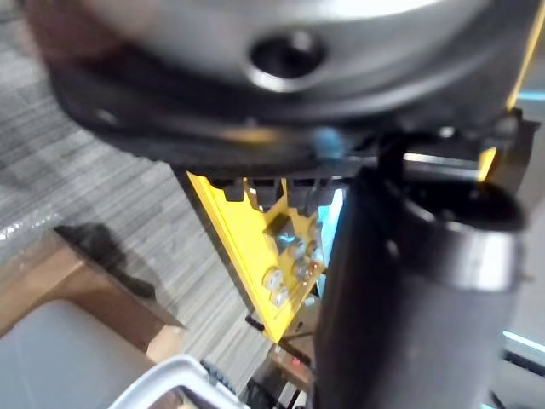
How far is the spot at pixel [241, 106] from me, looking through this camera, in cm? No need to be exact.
Approx. 5 centimetres.

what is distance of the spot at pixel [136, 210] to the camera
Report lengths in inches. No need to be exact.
Approx. 30 inches.

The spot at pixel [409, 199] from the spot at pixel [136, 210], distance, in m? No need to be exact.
Approx. 0.86 metres.

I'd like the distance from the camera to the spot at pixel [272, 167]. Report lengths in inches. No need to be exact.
Approx. 3 inches.

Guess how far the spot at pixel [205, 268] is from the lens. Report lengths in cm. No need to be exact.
Approx. 112 centimetres.

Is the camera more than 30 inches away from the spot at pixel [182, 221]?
Yes.

